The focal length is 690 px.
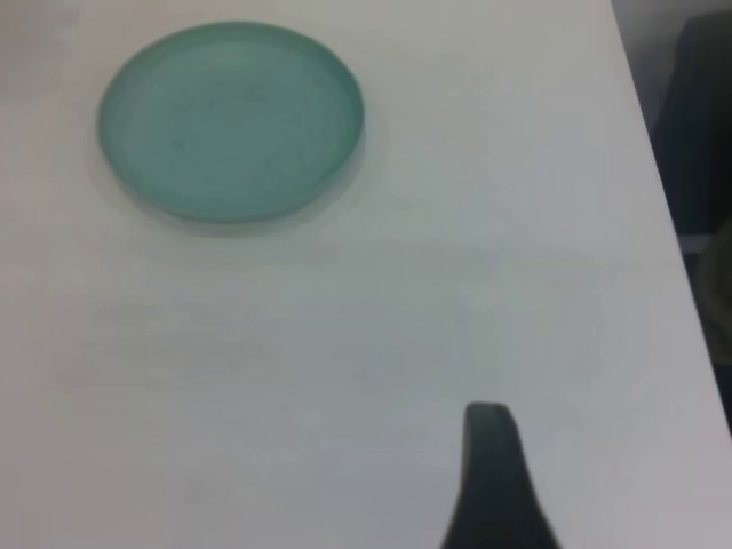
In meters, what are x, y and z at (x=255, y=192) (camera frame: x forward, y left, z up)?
(0.524, 0.078, 0.066)

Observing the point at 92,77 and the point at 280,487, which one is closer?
the point at 280,487

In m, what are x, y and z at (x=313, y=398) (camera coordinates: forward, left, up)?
(0.449, 0.030, -0.076)

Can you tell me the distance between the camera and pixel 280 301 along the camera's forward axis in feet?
1.592

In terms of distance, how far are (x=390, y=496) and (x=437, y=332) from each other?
0.382 ft

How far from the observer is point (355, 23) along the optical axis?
634 mm

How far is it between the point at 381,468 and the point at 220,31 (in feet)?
1.267

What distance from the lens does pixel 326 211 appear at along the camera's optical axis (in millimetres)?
527

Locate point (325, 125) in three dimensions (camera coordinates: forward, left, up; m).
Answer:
(0.561, 0.028, 0.125)

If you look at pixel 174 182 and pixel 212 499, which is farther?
pixel 174 182

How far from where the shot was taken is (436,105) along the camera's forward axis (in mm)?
587

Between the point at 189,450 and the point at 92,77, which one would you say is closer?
the point at 189,450

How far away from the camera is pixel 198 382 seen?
452 millimetres

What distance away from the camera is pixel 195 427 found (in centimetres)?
43.6

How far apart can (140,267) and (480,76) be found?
330 millimetres

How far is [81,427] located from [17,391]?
0.163 ft

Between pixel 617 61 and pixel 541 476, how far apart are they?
1.275ft

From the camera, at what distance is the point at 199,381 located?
452mm

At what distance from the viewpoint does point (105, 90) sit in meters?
0.560

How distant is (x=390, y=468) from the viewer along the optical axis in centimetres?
42.9

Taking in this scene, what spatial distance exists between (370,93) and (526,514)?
1.753ft
